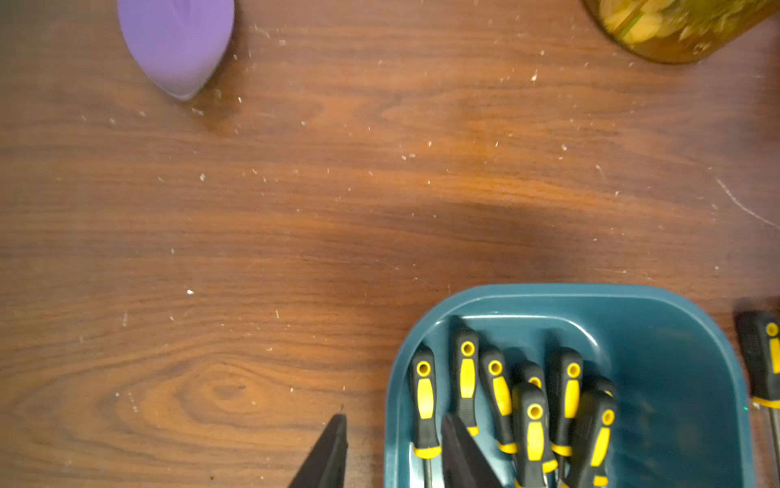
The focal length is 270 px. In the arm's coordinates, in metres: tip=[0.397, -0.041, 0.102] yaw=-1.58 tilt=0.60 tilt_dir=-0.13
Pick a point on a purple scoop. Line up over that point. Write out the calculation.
Purple scoop: at (177, 33)
Going straight down, the gripper lands at: (386, 398)
Gap right in the image ~ -0.133 m
Gap up in the image ~ 0.201 m
Image right, in the arm's axes = (cos(yaw), sin(yaw)) = (cos(-1.58), sin(-1.58)) = (-0.009, -1.000)
Image up, in the arm's axes = (-sin(yaw), cos(yaw)) = (1.000, -0.009)
Move = gap right * image right + gap up * image up = -0.133 * (-0.009, -1.000) + 0.201 * (1.000, -0.009) = (0.202, 0.131) m
Target = tip + move = (0.397, -0.041) + (0.202, 0.131) = (0.599, 0.090) m
Distance to move = sqrt(0.202**2 + 0.131**2) = 0.241 m
Lined up to begin with (within 0.02 m)? 0.241 >= 0.02, so no
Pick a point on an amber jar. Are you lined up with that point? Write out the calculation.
Amber jar: at (672, 31)
Going straight down, the gripper lands at: (386, 398)
Gap right in the image ~ 0.199 m
Gap up in the image ~ 0.210 m
Image right, in the arm's axes = (cos(yaw), sin(yaw)) = (cos(-1.58), sin(-1.58)) = (-0.009, -1.000)
Image up, in the arm's axes = (-sin(yaw), cos(yaw)) = (1.000, -0.009)
Move = gap right * image right + gap up * image up = 0.199 * (-0.009, -1.000) + 0.210 * (1.000, -0.009) = (0.208, -0.201) m
Target = tip + move = (0.397, -0.041) + (0.208, -0.201) = (0.605, -0.242) m
Distance to move = sqrt(0.208**2 + (-0.201)**2) = 0.289 m
Lined up (within 0.02 m)? 0.289 >= 0.02, so no
